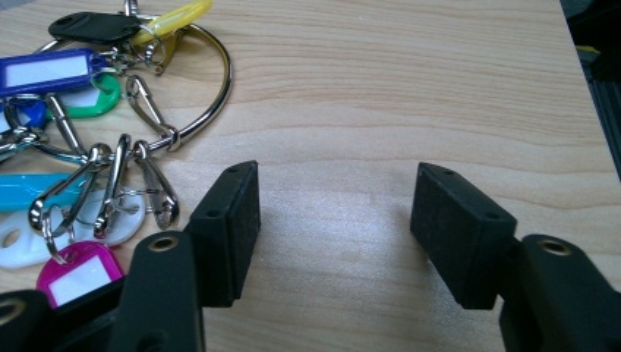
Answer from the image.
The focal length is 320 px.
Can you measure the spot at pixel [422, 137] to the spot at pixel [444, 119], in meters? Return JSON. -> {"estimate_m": 0.014}
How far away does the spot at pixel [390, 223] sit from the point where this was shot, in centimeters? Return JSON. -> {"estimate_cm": 11.3}
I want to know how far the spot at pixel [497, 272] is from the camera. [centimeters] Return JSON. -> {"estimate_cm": 6.9}
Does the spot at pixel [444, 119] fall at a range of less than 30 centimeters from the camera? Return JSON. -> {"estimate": true}
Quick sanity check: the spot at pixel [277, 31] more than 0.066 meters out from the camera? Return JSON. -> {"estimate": true}
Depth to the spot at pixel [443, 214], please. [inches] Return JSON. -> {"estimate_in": 3.1}
